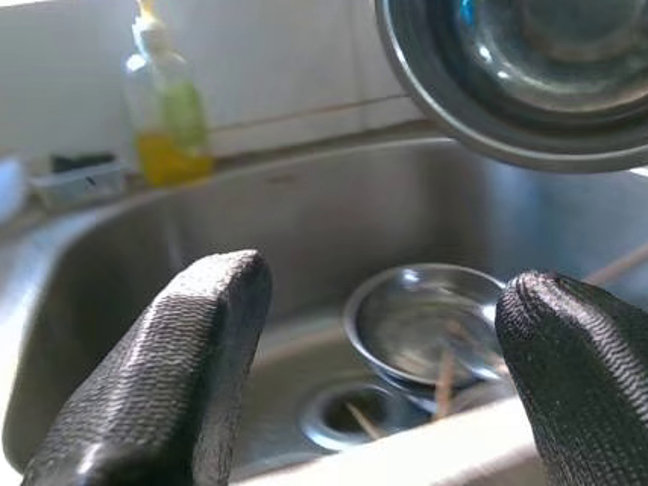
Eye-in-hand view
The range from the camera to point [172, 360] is 6.7 centimetres.
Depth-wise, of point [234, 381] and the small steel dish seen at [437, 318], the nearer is point [234, 381].
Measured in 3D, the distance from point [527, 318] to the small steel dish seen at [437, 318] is 51.6 centimetres.
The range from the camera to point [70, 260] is 48.7 centimetres.
